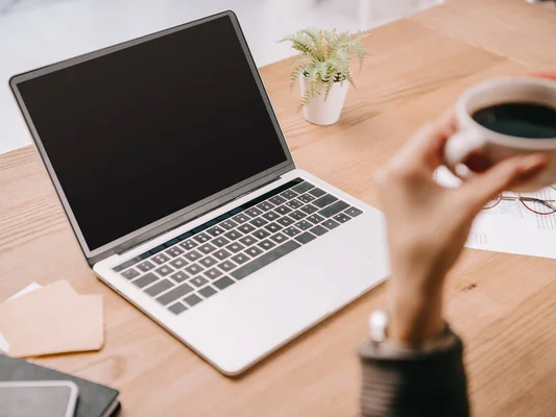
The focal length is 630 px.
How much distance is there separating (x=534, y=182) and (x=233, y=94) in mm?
519

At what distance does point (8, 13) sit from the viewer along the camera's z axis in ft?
11.8

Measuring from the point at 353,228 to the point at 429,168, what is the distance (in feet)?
1.09

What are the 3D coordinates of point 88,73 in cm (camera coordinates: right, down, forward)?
(-25, -18, 84)

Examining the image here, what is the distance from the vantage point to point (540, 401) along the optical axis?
0.69 m

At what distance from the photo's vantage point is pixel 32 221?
922mm

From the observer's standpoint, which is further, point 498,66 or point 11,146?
point 11,146

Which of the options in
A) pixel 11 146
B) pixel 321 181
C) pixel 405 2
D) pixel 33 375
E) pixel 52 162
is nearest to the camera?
pixel 33 375

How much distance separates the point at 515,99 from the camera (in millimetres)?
639

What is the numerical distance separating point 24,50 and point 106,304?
2.69 meters

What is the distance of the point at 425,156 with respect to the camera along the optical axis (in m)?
0.56

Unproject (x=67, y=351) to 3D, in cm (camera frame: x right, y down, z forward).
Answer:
(-24, 16, 71)

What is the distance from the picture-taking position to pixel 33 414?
607mm

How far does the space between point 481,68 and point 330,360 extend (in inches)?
36.5

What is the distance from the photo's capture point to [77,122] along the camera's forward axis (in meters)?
0.82

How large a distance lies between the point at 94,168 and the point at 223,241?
197mm

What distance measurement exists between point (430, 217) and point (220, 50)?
1.76 ft

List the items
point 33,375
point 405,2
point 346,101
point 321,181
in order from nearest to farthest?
point 33,375, point 321,181, point 346,101, point 405,2

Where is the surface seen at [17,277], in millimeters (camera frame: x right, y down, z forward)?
(-344, 91, 821)

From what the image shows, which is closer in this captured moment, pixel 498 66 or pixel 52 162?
pixel 52 162

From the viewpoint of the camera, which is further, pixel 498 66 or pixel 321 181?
pixel 498 66

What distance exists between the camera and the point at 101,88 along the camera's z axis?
33.3 inches

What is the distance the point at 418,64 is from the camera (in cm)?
141
